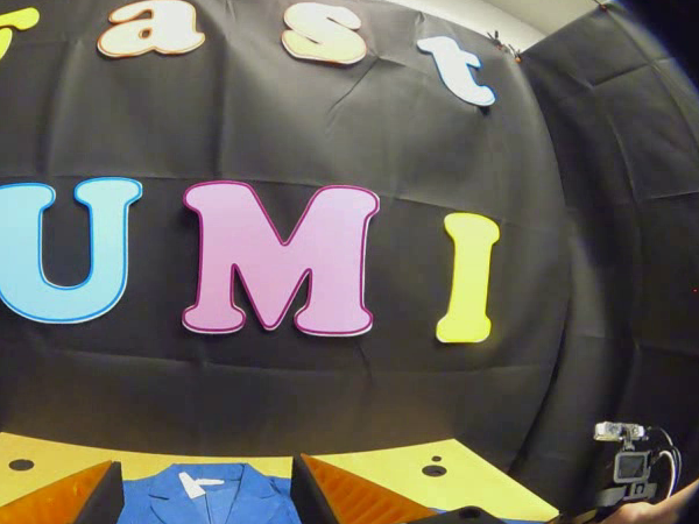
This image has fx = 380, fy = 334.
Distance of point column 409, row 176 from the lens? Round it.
69 cm

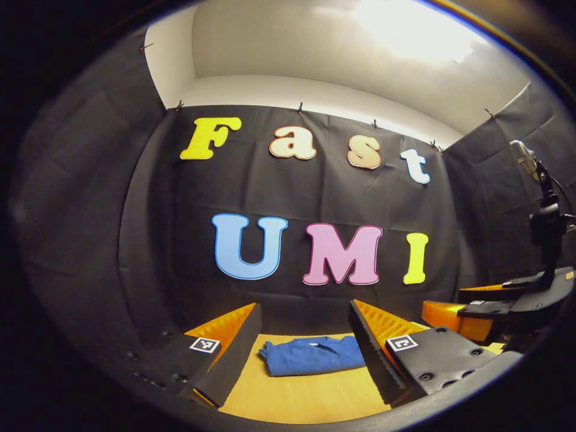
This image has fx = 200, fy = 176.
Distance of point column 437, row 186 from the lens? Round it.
82 cm

